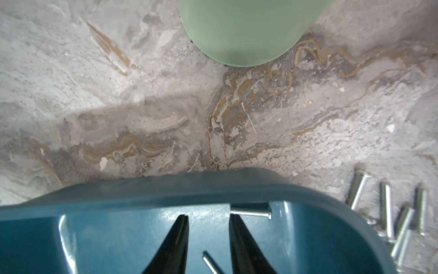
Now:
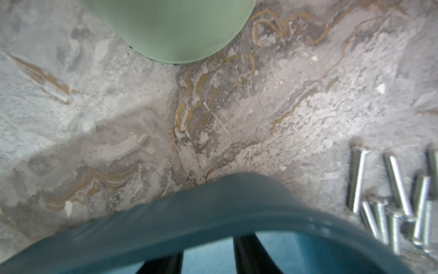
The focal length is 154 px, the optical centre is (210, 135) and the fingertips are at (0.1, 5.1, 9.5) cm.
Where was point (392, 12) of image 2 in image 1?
[413, 68]
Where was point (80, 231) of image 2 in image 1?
[118, 183]
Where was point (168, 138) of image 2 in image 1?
[204, 125]
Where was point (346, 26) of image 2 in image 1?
[374, 70]
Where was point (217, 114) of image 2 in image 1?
[250, 115]
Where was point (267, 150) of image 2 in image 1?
[285, 155]
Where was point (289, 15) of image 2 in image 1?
[329, 49]
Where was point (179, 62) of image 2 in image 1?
[229, 64]
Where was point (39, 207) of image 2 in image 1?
[78, 157]
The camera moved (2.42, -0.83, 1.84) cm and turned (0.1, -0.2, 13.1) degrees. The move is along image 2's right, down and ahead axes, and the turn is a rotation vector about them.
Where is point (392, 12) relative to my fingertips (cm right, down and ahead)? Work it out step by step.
Match in image 1: (413, 68)
Lens distortion: small, but non-square pixels can throw off triangulation
Depth by eye ≈ 9.3 cm
Right of the camera ≈ 11.0 cm
Down from the camera ≈ -6.9 cm
Offset = (right, down, depth) - fingertips = (11.0, -6.9, 9.3) - (0.1, 5.1, 9.5) = (10.9, -12.0, -0.2) cm
Between the fingers? no
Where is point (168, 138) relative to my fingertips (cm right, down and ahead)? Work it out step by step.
Match in image 1: (204, 125)
Lens distortion: small
With the camera's turn undone = (204, 125) rotated by (-0.1, 0.2, -13.1) degrees = (202, 127)
Disparity in x = 202 - 168 = 34 px
Pixels from centre = 202 - 210 = -8 px
Depth = (focal length * move right - pixels from centre * move ahead) / disparity = (154 * 2.42 - (-8) * 1.84) / 34 = (372.68 - (-14.72)) / 34 = 387.4 / 34 = 11.4 cm
Right of the camera = (x - centre x) * depth / focal length = (168 - 210) * 11.4 / 154 = -3.1 cm
Down from the camera = (y - centre y) * depth / focal length = (138 - 135) * 11.4 / 154 = 0.2 cm
Offset = (right, down, depth) - fingertips = (-3.1, 0.2, 11.4) - (0.1, 5.1, 9.5) = (-3.2, -4.9, 1.9) cm
Between the fingers? no
